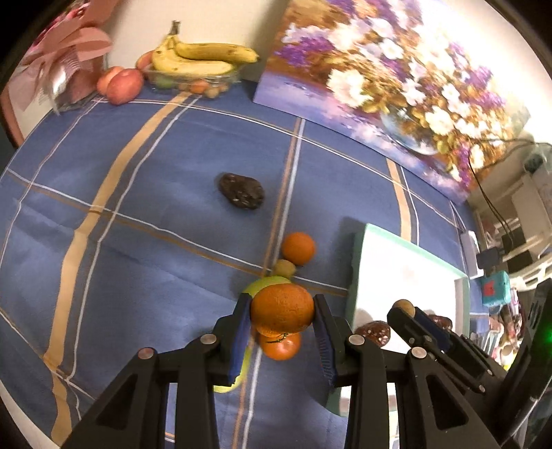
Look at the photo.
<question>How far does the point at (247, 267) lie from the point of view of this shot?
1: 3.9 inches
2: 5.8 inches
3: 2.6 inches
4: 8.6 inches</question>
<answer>4</answer>
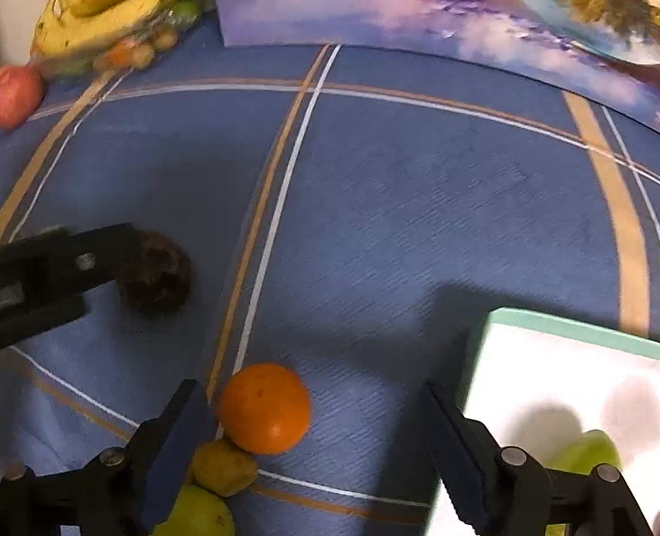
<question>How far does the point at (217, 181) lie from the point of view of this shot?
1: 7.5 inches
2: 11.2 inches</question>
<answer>1</answer>
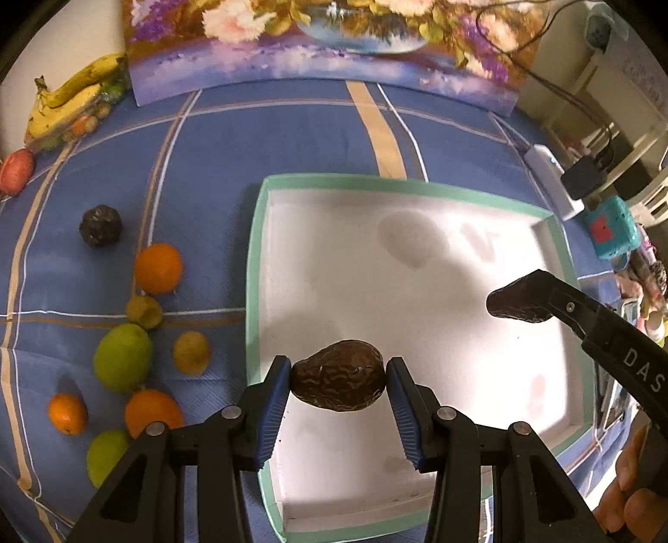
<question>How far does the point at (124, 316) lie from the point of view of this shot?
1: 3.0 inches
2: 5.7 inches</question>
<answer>2</answer>
